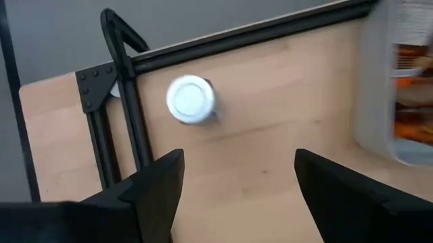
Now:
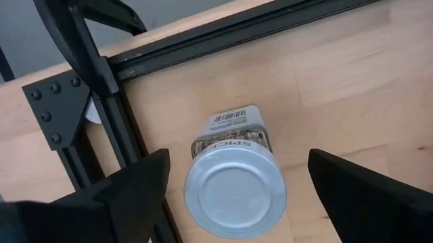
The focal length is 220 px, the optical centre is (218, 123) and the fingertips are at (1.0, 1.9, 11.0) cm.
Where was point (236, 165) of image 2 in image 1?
[192, 82]
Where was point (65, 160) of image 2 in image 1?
[90, 120]
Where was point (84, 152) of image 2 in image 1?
[104, 117]
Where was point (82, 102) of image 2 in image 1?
[110, 82]
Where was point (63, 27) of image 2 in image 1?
[112, 39]
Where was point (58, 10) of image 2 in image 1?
[110, 30]
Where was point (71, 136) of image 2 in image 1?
[98, 104]
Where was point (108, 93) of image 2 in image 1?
[128, 76]
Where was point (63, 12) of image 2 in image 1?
[113, 32]
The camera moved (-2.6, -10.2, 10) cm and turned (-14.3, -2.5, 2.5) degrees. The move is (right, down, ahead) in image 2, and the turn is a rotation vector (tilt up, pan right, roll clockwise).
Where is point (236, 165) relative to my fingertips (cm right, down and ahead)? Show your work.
In image 1: (192, 82)
Lens distortion: small
Without the rotation = (192, 82) rotated by (14.3, 2.5, -2.5) degrees = (197, 23)
Parallax in y = 23 − 165 = -142 px
Pixels from centre = 23 − 123 = -100 px
Depth = (focal length × move down − pixels from centre × move ahead) ÷ parallax = (220 × (-10.2) − (-100) × 10) ÷ (-142) = (-2244 − (-1000)) ÷ (-142) = -1244 ÷ (-142) = 8.8 cm
Right of the camera = (x − centre x) × depth ÷ focal length = (236 − 218) × 8.8 ÷ 220 = 0.7 cm
Down from the camera = (y − centre y) × depth ÷ focal length = (165 − 123) × 8.8 ÷ 220 = 1.7 cm
Offset = (right, down, depth) − fingertips = (0.7, 1.7, 8.8) − (1.0, 1.9, 11.0) = (-0.3, -0.2, -2.2) cm
If I closed now, would that point be between the fingertips? yes
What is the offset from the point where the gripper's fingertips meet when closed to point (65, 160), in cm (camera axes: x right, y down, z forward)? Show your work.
In image 1: (90, 120)
Lens distortion: small
Without the rotation = (90, 120) rotated by (14.3, 2.5, -2.5) degrees = (98, 70)
Parallax in y = 70 − 160 = -90 px
Pixels from centre = 70 − 123 = -53 px
Depth = (focal length × move down − pixels from centre × move ahead) ÷ parallax = (220 × (-10.2) − (-53) × 10) ÷ (-90) = (-2244 − (-530)) ÷ (-90) = -1714 ÷ (-90) = 19.0 cm
Right of the camera ≈ -13.4 cm
Down from the camera ≈ 3.3 cm
Offset = (right, down, depth) − fingertips = (-13.4, 3.3, 19.0) − (1.0, 1.9, 11.0) = (-14.4, 1.4, 8.0) cm
If I closed now, would that point be between the fingertips? no
